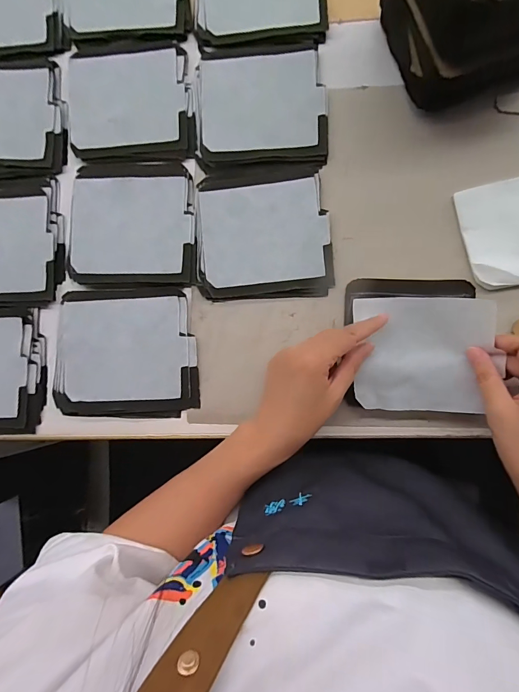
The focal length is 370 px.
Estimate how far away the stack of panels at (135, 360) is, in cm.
38.9
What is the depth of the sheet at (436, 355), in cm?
33.7
